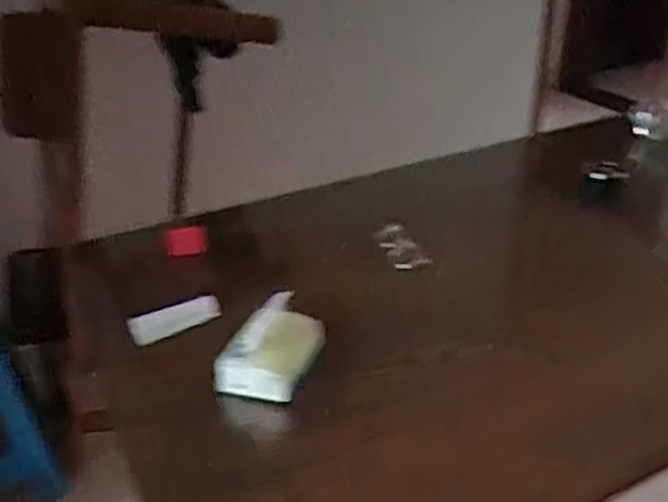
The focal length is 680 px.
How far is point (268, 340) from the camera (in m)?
0.888
